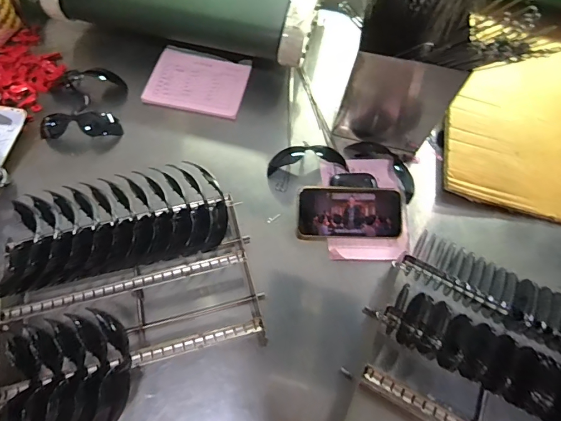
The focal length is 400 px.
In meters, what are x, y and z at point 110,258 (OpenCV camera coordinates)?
(-0.221, 0.060, 0.516)

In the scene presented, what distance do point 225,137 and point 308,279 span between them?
0.67m

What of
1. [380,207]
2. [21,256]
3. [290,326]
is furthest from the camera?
[290,326]

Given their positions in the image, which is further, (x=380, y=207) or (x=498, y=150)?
(x=498, y=150)

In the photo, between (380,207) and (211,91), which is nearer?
(380,207)

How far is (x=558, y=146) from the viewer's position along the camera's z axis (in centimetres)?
69.8

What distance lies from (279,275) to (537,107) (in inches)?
30.71

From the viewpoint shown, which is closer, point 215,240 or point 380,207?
point 215,240

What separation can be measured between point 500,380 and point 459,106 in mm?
445

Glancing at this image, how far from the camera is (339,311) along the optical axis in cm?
126.9

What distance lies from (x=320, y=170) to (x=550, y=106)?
0.44 meters

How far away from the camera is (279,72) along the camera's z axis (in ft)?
2.45

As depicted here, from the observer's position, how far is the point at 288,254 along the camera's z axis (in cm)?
123.3

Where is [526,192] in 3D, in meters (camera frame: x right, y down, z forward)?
(0.399, -0.032, 0.668)

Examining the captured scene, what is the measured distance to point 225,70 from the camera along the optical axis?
28.99 inches

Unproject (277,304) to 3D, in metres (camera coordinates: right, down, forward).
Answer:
(-0.011, 0.268, 1.209)

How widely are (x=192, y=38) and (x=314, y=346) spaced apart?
92.5 cm

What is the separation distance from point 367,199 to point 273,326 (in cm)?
68.9

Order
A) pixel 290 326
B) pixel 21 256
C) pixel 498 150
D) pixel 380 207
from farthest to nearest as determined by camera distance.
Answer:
pixel 290 326 → pixel 498 150 → pixel 380 207 → pixel 21 256

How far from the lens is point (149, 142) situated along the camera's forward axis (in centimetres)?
71.3

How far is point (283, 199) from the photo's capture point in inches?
25.86

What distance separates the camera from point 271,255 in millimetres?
1216

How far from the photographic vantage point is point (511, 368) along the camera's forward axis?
462 millimetres
